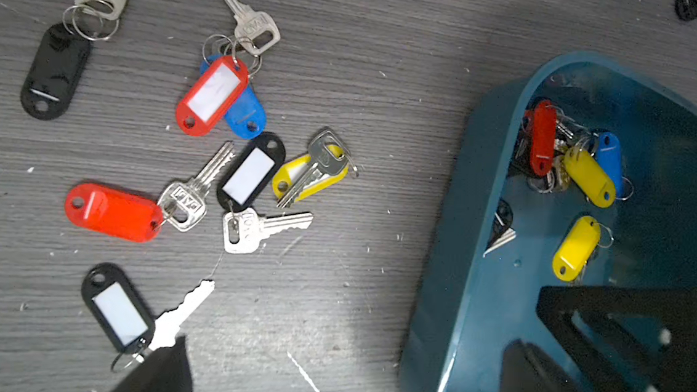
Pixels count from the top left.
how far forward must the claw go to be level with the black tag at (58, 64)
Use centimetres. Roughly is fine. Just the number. 14
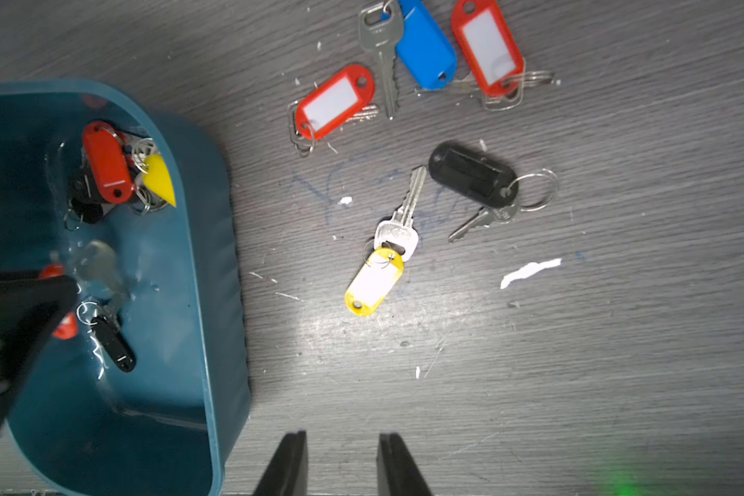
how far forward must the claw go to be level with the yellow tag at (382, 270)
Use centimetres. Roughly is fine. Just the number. 12
